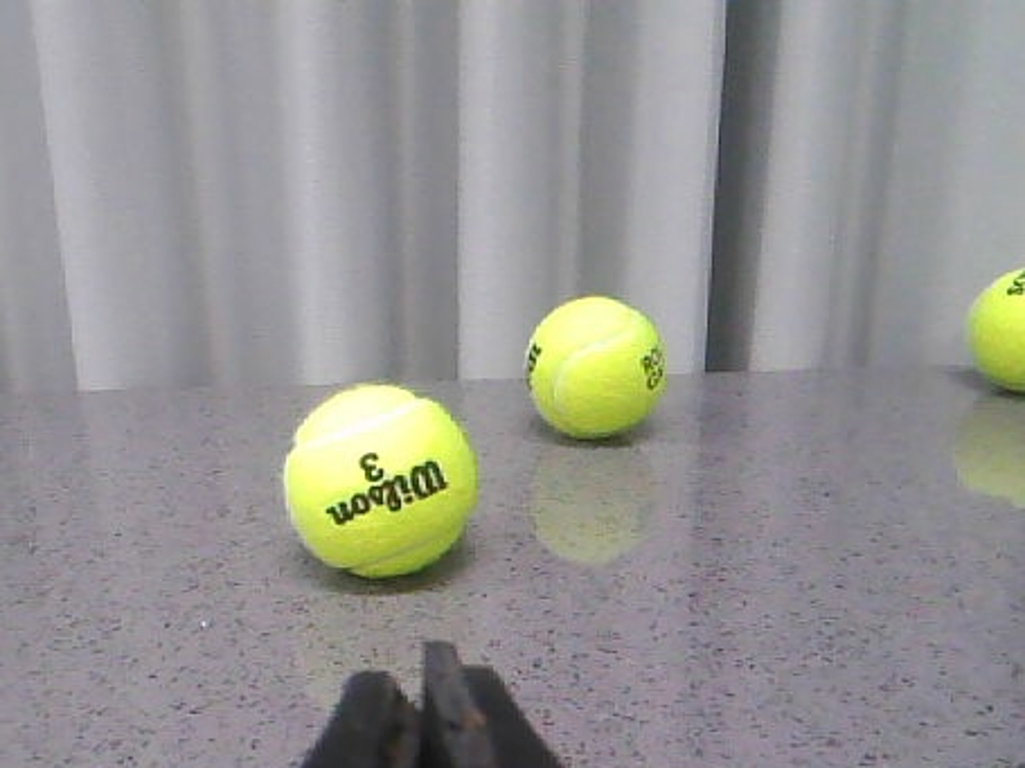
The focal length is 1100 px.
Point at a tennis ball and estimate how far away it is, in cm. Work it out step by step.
Location: (381, 478)
Opposite edges: (284, 481), (476, 481)
Apparent span = 476 - 284 = 192 px
True span ≈ 6.6 cm
Depth = focal length * true span / apparent span = 1100 * 6.6 / 192 = 37.8 cm
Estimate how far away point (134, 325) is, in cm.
66.3
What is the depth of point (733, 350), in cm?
68.0
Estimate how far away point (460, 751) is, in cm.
9.9
